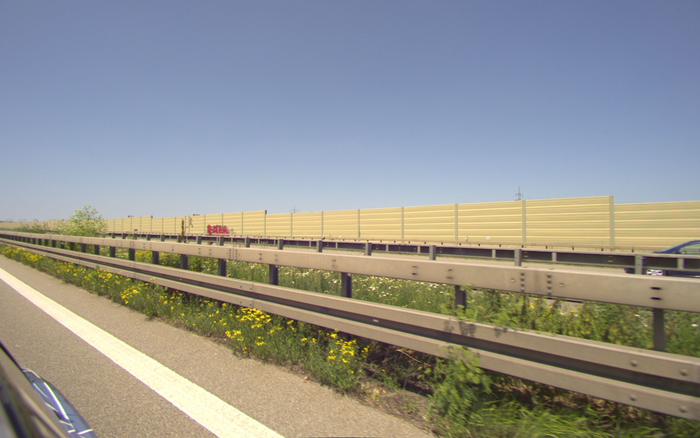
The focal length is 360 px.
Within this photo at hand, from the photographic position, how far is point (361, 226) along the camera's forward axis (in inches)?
1381

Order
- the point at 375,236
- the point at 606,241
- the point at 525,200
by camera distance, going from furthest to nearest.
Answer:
the point at 375,236, the point at 525,200, the point at 606,241

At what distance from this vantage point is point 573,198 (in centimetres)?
2357

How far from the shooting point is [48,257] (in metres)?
12.1

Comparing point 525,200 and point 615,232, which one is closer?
point 615,232

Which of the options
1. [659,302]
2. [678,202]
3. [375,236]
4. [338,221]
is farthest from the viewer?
[338,221]

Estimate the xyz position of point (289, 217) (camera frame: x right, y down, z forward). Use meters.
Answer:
(-6.39, -0.01, 42.08)

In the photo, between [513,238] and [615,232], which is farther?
[513,238]

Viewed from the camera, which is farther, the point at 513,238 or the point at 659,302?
the point at 513,238

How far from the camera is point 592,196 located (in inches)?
901

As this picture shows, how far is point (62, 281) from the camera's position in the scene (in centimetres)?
956

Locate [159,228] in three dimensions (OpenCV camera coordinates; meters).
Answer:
(-33.43, 1.88, 65.56)

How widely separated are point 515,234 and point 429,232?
6.74 m

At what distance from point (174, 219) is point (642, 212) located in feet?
201

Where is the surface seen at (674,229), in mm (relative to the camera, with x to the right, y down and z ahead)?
(18477, 619, 20354)

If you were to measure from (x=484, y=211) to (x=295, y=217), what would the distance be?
2141 cm

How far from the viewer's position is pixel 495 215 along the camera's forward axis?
26819mm

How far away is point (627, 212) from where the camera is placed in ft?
71.2

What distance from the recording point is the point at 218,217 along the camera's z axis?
52.3 metres

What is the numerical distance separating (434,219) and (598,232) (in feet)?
36.8

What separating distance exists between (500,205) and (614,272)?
26.1m

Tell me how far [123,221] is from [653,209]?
8556 centimetres

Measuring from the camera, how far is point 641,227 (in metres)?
21.3
